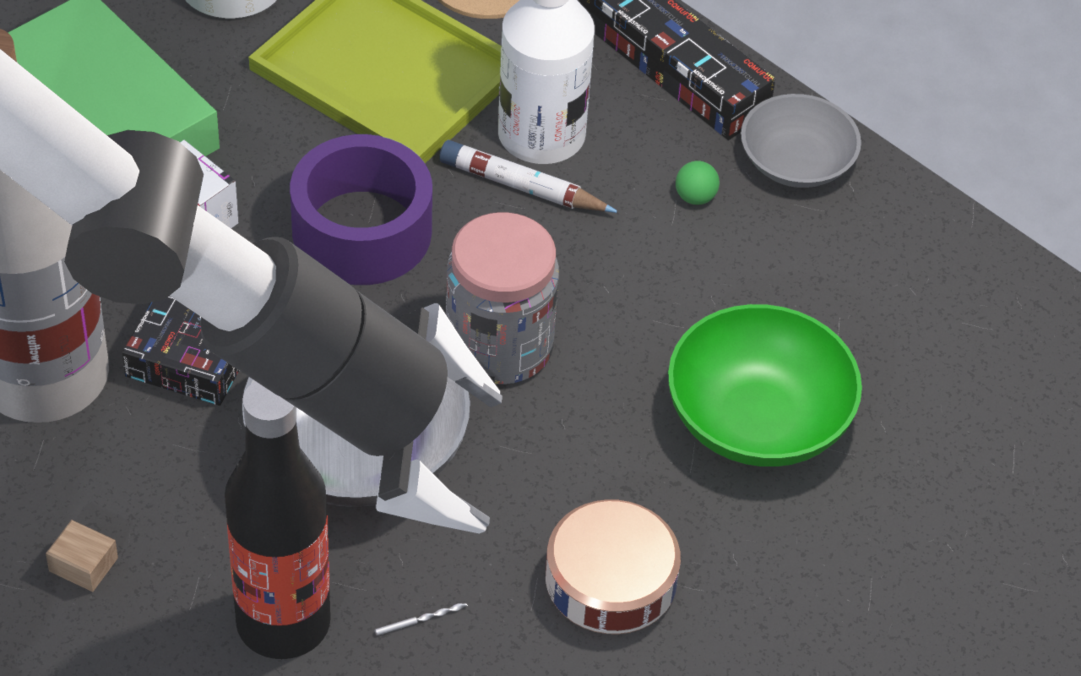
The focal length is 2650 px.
<question>Hey, which is nearer the camera, point x=834, y=94 or the bowl at x=764, y=384?</question>
<answer>bowl at x=764, y=384</answer>
<question>Where along the depth axis is the marker at x=519, y=177, counting from the camera? (in m)</question>
<answer>1.90</answer>
<question>What's the front-to-back distance from point x=99, y=166 to the block at x=82, y=555, relative to the camera? (in m)</question>
<answer>0.52</answer>
